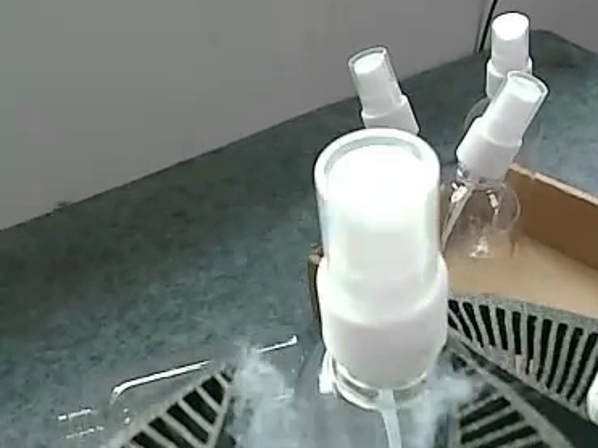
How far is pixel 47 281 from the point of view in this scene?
533 millimetres

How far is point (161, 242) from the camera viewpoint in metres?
0.565

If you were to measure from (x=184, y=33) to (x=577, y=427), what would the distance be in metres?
0.519

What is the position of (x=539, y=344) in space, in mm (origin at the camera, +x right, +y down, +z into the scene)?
(59, 30, 178)

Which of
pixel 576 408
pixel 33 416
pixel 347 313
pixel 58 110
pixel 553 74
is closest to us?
pixel 347 313

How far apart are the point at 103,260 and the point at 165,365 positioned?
14.1cm

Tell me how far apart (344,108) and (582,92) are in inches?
9.25

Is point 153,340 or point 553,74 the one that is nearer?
point 153,340

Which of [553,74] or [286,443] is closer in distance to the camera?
[286,443]

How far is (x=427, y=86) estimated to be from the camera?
0.758 metres

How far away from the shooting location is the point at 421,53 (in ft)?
2.531

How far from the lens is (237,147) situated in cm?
70.2

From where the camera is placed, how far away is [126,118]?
61.5cm

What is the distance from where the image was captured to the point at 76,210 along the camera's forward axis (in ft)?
2.036

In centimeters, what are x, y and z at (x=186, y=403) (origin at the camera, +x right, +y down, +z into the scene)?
(-1.8, 2.9, 11.5)

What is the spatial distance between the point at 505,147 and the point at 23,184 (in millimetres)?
384

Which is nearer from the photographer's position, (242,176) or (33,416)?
(33,416)

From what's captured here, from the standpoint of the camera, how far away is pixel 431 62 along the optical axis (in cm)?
78.5

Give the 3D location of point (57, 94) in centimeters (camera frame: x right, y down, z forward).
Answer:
(-18.8, -10.1, 57.1)

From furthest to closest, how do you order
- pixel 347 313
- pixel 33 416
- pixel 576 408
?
pixel 33 416
pixel 576 408
pixel 347 313

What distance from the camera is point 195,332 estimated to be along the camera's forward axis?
467 mm

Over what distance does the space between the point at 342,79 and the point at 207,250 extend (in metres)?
0.266

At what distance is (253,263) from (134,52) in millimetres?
204
